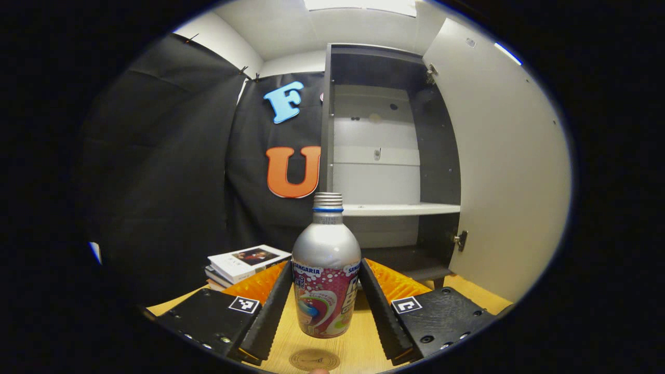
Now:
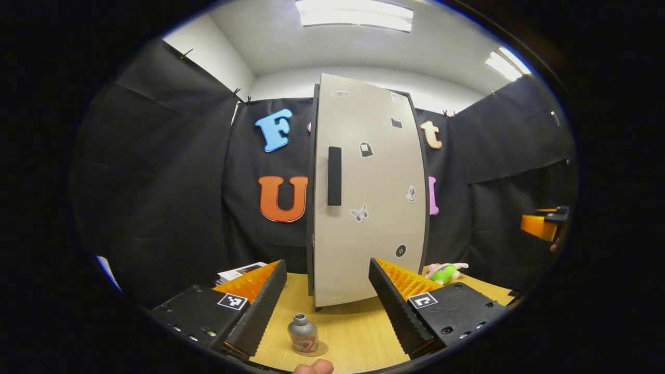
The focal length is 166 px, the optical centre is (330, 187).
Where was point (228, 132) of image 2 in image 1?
[235, 107]
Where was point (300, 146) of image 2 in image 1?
[311, 116]
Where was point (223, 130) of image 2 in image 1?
[230, 104]
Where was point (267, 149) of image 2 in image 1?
[276, 121]
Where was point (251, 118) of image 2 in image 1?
[260, 93]
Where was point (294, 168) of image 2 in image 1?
[306, 138]
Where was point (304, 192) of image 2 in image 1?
[317, 163]
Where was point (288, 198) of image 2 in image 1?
[298, 170]
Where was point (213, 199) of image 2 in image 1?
[216, 174]
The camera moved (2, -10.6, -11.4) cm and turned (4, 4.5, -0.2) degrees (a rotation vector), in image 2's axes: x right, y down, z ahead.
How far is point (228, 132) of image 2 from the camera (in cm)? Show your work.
In image 1: (235, 107)
Lens distortion: too large to triangulate
Estimated depth ≈ 91.0 cm
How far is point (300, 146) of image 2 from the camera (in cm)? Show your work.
In image 1: (311, 116)
Lens distortion: too large to triangulate
Estimated depth ≈ 98.4 cm
